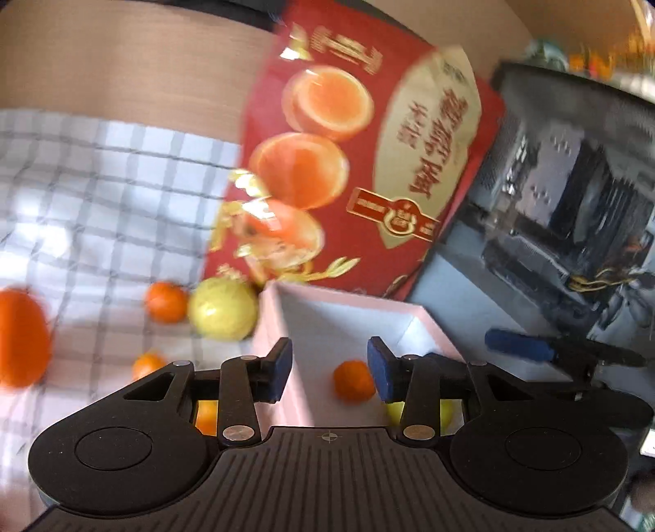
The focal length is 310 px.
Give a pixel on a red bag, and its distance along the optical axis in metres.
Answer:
[348,163], 0.274 metres

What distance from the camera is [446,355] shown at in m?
0.317

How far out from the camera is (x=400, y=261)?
340mm

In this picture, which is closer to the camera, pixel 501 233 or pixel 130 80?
pixel 130 80

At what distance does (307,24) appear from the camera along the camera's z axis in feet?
0.711

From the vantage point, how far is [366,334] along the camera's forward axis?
1.192 ft

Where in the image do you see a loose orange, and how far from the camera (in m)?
(166, 301), 0.259 m

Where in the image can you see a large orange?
[21, 338]

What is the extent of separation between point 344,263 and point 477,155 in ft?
0.691

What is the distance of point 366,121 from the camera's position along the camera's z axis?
10.26 inches

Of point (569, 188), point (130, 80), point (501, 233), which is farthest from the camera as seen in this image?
point (501, 233)

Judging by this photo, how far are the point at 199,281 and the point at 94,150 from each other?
20.1cm

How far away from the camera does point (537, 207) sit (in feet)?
0.932

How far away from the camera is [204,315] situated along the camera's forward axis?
25.9cm

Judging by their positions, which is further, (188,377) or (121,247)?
(121,247)

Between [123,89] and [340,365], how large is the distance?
373 mm

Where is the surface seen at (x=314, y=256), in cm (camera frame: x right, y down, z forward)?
(-1.4, -1.3, 30.8)

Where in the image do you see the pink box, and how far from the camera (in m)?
(348, 323), 0.342 m

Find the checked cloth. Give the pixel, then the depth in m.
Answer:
(102, 204), 0.257 m

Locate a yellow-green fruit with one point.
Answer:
(448, 409)

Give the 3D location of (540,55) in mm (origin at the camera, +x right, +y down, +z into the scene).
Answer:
(299, -301, 268)

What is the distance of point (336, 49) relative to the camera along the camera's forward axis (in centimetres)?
23.1

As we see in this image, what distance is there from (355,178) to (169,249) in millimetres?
213
